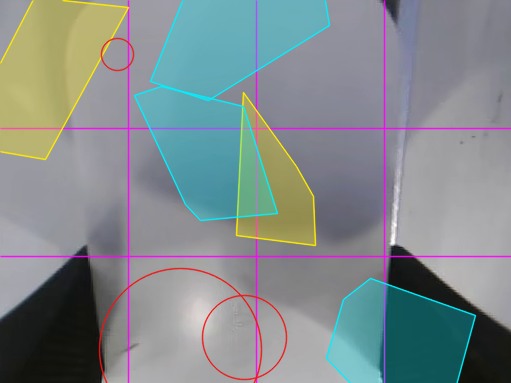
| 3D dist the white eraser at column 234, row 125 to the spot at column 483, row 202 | 9.1 cm |
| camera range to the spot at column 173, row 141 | 10.1 cm |
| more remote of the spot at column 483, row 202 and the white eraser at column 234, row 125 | The spot at column 483, row 202 |
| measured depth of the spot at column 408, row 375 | 9.7 cm |
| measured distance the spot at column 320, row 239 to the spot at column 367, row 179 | 1.6 cm |
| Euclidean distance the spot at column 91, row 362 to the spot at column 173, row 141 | 4.6 cm |
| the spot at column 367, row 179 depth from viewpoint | 10.5 cm |
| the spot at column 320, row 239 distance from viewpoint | 10.8 cm |
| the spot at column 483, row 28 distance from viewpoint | 13.3 cm |
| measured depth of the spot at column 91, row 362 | 10.3 cm |
